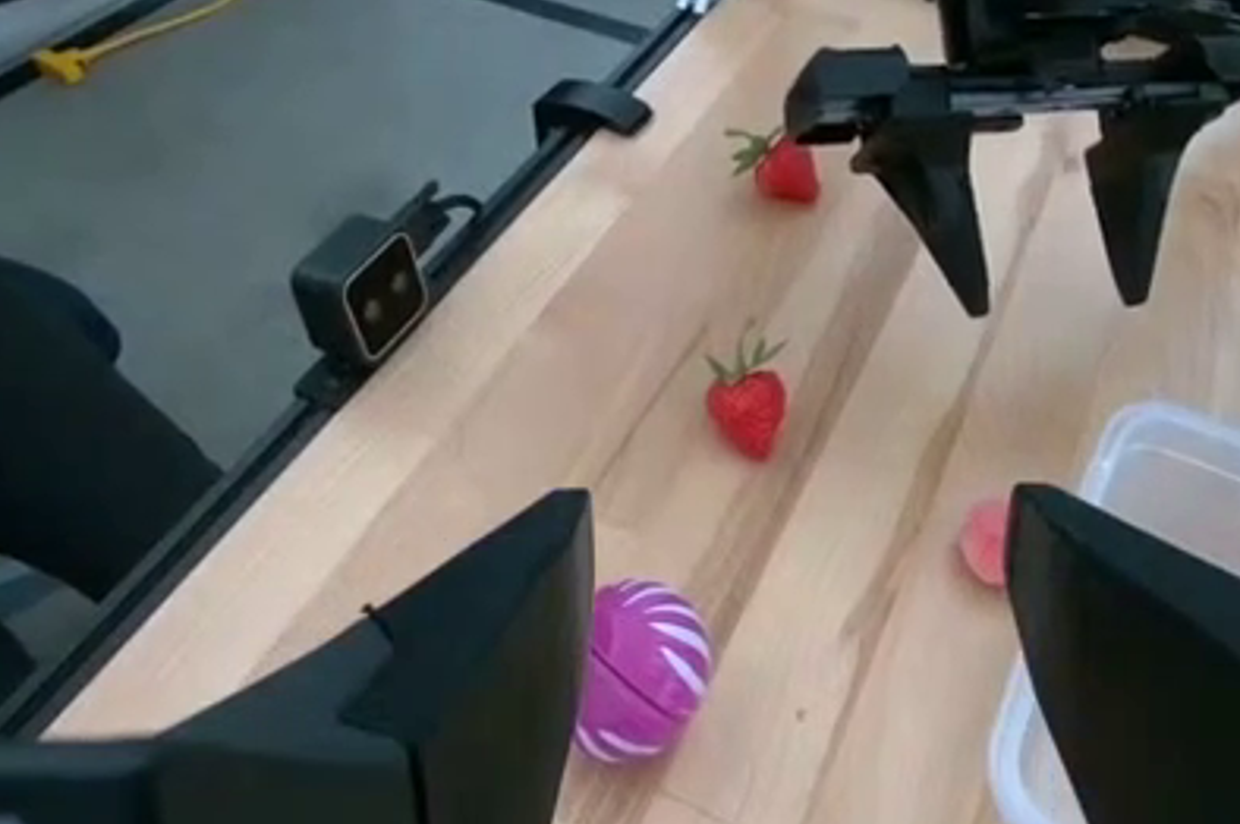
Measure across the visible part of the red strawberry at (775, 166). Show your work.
Real size ≈ 4.0 cm
Endpoints: (734, 166), (813, 166)
Apparent size = 813 - 734 = 79 px
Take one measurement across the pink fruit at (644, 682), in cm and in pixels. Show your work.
Real size ≈ 5.2 cm
Endpoints: (633, 760), (660, 586)
Apparent size = sqrt((660 - 633)^2 + (760 - 586)^2) = 176 px
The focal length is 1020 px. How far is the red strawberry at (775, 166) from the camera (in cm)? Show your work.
Depth = focal length * real size / apparent size = 1020 * 4.0 / 79 = 51.6 cm
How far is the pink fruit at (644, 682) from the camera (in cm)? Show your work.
Depth = focal length * real size / apparent size = 1020 * 5.2 / 176 = 30.1 cm
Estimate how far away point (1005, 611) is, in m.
0.366
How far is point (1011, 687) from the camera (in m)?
0.342
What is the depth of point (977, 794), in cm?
32.3
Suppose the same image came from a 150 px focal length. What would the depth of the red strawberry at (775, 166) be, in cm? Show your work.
Depth = focal length * real size / apparent size = 150 * 4.0 / 79 = 7.6 cm
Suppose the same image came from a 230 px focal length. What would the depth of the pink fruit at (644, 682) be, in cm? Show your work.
Depth = focal length * real size / apparent size = 230 * 5.2 / 176 = 6.8 cm
